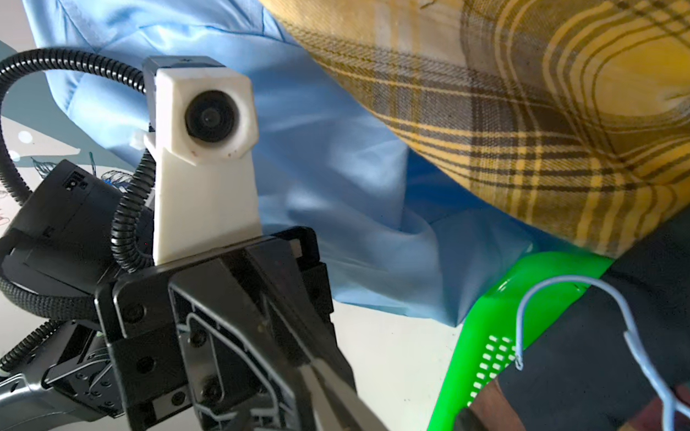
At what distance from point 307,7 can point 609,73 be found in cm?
17.7

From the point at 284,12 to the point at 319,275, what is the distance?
119 millimetres

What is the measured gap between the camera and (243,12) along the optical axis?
0.19 metres

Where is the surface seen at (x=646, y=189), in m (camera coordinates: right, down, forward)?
(0.145, -0.011, 0.177)

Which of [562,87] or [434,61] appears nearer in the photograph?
[434,61]

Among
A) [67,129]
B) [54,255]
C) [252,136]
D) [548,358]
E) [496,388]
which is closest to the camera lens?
[252,136]

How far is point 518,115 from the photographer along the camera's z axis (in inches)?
6.81

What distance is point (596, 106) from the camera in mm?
212

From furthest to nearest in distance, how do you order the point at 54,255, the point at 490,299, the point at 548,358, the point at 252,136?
the point at 490,299 → the point at 548,358 → the point at 54,255 → the point at 252,136

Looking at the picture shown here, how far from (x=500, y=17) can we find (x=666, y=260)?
0.14 metres

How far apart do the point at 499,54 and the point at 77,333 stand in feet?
1.06

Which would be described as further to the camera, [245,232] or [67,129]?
[67,129]

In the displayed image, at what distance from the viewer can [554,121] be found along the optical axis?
0.18 meters

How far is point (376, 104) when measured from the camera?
6.80 inches

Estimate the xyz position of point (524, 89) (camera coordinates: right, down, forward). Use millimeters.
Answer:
(89, -59, 183)

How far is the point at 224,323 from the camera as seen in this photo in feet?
0.41

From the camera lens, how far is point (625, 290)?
0.656 feet

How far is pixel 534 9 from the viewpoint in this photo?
17.7 cm

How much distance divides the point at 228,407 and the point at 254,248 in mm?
59

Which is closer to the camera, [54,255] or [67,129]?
[54,255]

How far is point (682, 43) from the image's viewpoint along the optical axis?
17.7cm

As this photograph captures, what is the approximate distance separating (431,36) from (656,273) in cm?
16.1

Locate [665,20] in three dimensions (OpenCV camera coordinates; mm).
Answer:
(147, -83, 167)
